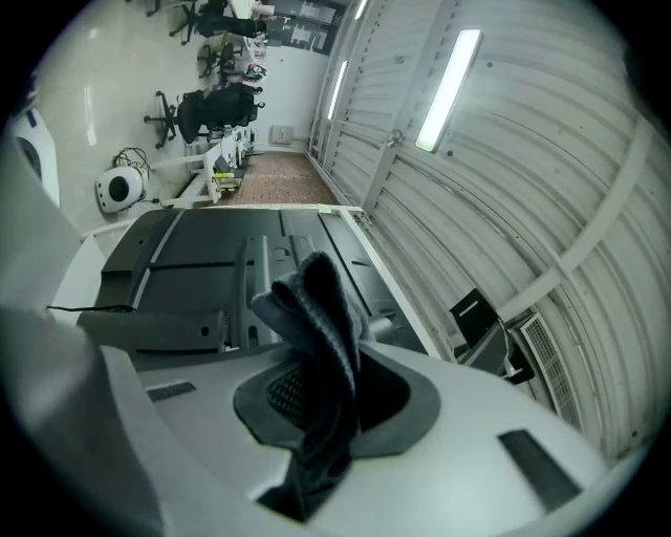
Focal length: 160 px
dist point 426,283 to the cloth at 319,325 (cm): 185
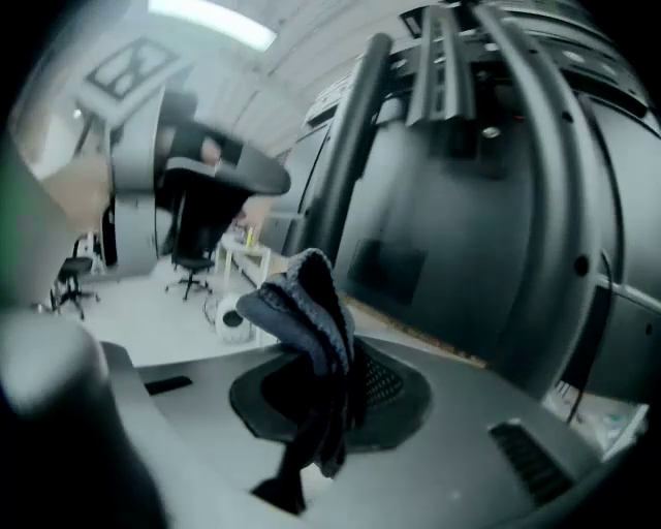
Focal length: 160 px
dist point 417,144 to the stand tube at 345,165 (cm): 13
